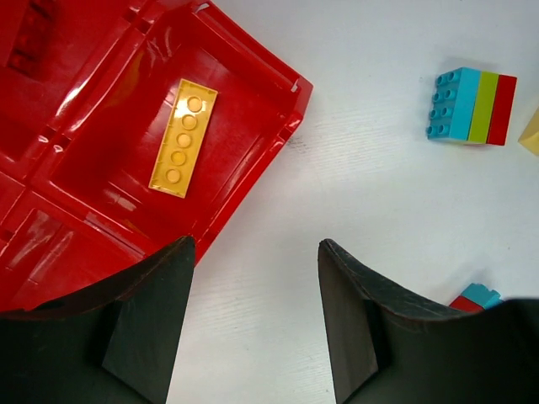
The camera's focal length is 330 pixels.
Query: One statement says the small teal brick near (x=457, y=86) is right of the image centre; another says it is left. Which should be accepted, the second or the first?
Result: the first
Query: If the gripper moved a little to the left in this view, would it get closer to the small teal brick near (x=457, y=86)?
Result: no
Query: Moving the red tray near (x=81, y=212) away from the photo's centre by pushing: which side is the pusher on, right or left?
Result: right
